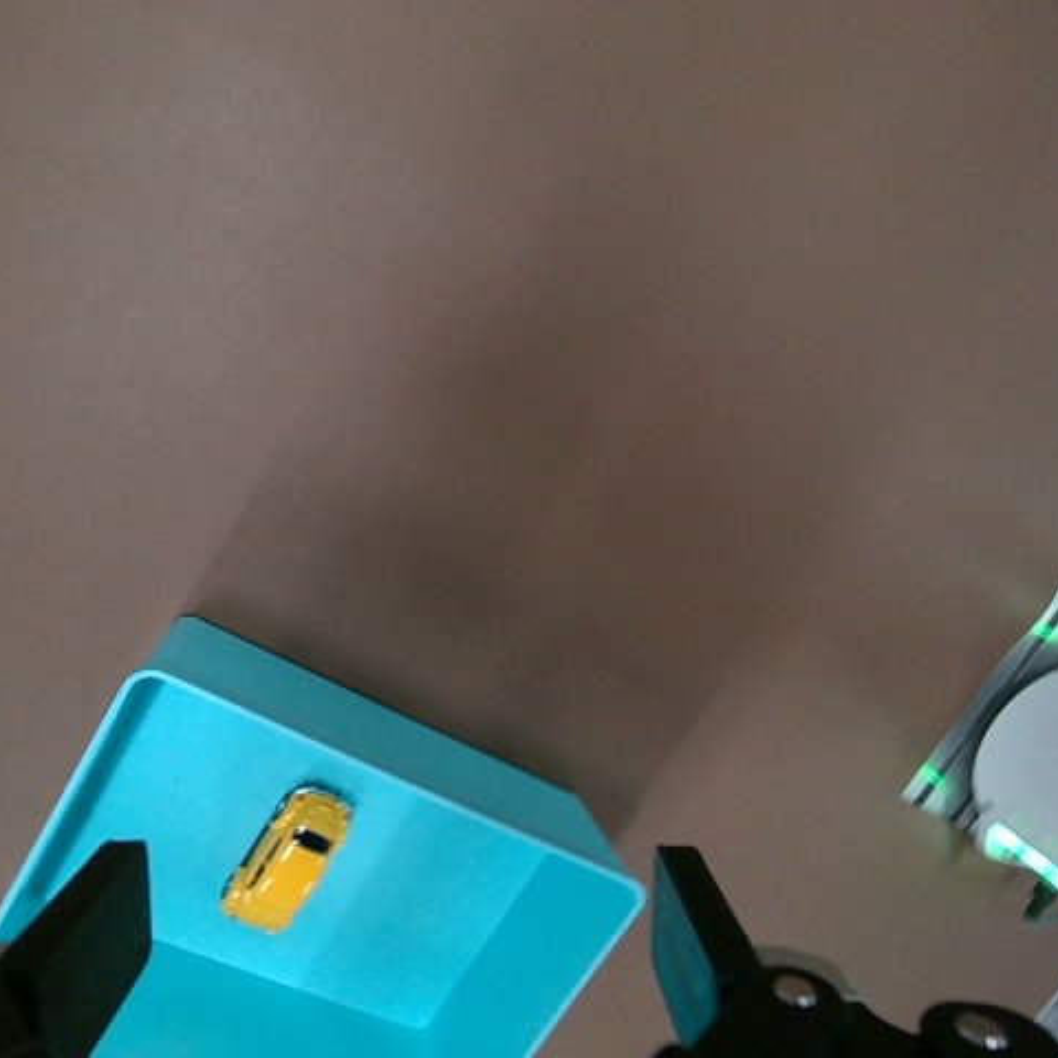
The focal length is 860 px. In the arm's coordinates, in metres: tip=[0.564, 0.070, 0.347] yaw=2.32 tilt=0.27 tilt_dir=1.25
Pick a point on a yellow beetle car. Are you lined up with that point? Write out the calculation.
Yellow beetle car: at (278, 876)
Spot straight below the gripper: (360, 453)
Error right in the image ~ -0.065 m
Error up in the image ~ -0.256 m
Image right, in the arm's axes = (cos(yaw), sin(yaw)) = (cos(2.32), sin(2.32)) = (-0.681, 0.732)
Image up, in the arm's axes = (-sin(yaw), cos(yaw)) = (-0.732, -0.681)
Move = error right * image right + error up * image up = -0.065 * (-0.681, 0.732) + (-0.256) * (-0.732, -0.681) = (0.232, 0.127) m
Target = tip + move = (0.564, 0.070) + (0.232, 0.127) = (0.796, 0.197) m
Length of the move = sqrt(0.232**2 + 0.127**2) = 0.264 m
Lined up (within 0.02 m)? 0.264 >= 0.02, so no
